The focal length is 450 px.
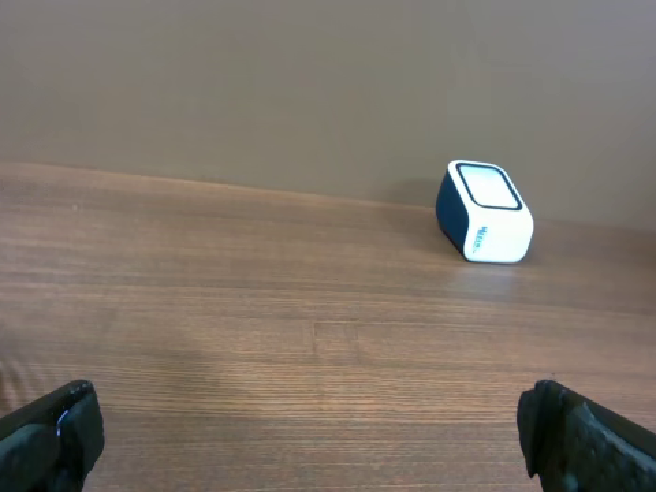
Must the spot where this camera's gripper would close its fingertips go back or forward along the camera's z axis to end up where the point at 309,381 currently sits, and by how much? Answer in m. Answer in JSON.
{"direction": "forward", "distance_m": 0.236}

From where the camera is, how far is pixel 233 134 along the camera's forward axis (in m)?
0.58

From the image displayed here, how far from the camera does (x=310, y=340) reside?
371 mm

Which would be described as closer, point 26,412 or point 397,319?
point 26,412

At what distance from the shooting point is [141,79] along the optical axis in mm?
535

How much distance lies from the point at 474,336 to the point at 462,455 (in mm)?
137

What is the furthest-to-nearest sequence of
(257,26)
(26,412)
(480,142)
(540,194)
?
(540,194) → (480,142) → (257,26) → (26,412)

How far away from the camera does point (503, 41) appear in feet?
1.86

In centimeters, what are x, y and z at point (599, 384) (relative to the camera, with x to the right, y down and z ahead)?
(23.6, 12.1, 38.8)

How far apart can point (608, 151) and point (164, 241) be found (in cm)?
63.9

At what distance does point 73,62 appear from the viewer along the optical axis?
0.51 metres

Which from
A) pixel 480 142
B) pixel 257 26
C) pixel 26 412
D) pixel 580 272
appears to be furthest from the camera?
pixel 480 142

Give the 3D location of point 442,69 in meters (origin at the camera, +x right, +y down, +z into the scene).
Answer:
(0.147, -0.228, 0.575)

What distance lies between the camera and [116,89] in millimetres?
536

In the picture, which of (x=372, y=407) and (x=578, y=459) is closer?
(x=578, y=459)

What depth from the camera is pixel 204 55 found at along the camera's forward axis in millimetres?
530

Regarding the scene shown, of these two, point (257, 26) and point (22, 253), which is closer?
point (22, 253)

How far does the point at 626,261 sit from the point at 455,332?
1.226ft

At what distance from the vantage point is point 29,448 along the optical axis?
70 mm

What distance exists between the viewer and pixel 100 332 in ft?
1.10

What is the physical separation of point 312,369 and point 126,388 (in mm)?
133

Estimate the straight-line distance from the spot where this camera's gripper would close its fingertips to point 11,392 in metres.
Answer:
0.28

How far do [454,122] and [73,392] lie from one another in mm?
609

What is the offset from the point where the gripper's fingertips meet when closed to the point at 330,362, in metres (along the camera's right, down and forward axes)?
(0.005, 0.059, 0.257)

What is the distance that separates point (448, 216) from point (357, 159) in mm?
149

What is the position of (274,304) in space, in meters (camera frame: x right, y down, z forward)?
(-0.049, 0.053, 0.404)

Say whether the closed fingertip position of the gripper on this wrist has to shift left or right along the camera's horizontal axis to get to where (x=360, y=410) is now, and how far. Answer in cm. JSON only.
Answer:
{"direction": "right", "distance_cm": 2.6}
